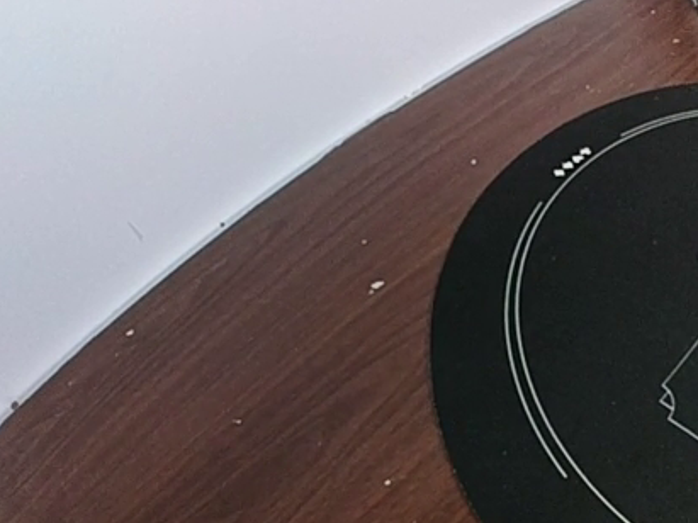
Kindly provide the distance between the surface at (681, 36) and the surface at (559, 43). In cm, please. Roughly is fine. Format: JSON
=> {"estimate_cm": 13}
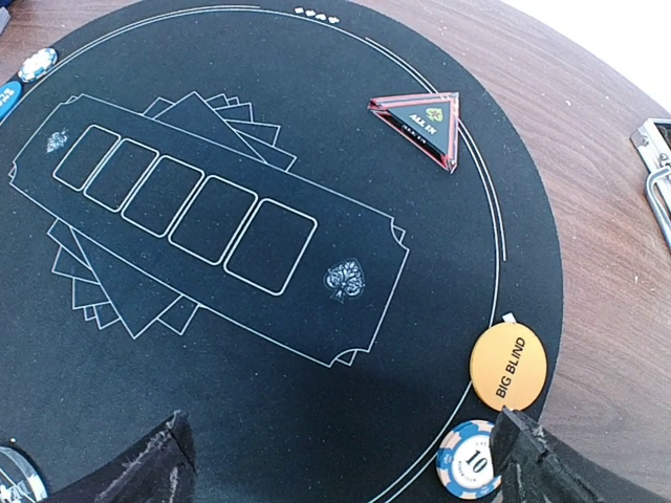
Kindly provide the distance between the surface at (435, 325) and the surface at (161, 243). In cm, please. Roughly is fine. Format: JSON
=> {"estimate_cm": 15}
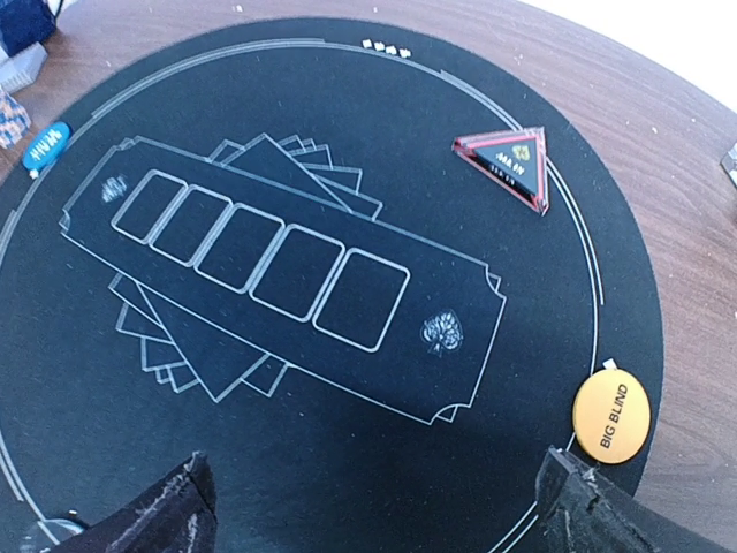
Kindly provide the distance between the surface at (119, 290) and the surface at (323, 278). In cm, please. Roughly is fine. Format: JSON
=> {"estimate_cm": 12}
